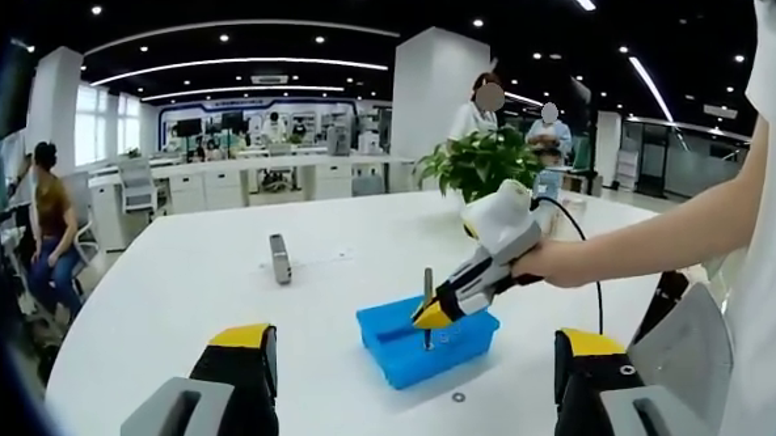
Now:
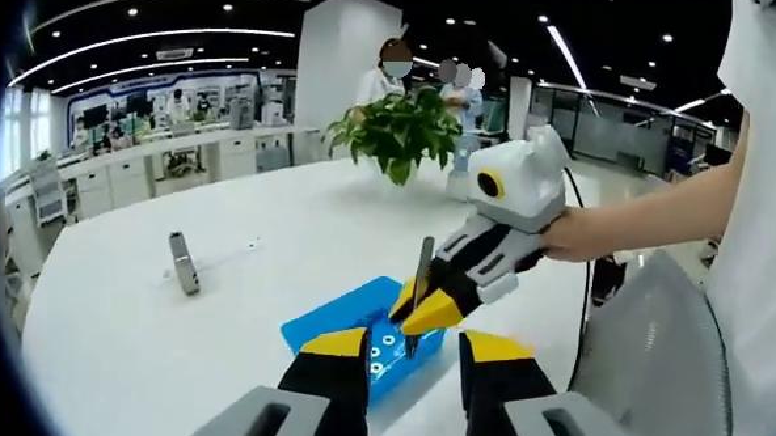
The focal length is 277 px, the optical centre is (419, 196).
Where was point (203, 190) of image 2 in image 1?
[299, 206]
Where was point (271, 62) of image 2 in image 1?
[367, 92]
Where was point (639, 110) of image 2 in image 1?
[724, 142]
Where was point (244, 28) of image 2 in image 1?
[338, 59]
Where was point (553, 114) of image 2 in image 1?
[643, 150]
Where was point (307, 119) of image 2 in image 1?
[403, 150]
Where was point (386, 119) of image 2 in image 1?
[471, 156]
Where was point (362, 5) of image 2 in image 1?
[451, 41]
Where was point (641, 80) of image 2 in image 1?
[723, 108]
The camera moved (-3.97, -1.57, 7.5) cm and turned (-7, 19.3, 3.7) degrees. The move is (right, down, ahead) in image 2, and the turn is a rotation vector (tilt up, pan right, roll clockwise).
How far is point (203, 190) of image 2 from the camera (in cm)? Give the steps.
Match in image 1: (299, 206)
Lens distortion: too large to triangulate
Depth by eye ~ 74.7 cm
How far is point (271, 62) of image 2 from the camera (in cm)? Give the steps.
Match in image 1: (367, 92)
Lens distortion: too large to triangulate
Depth by eye ~ 460.5 cm
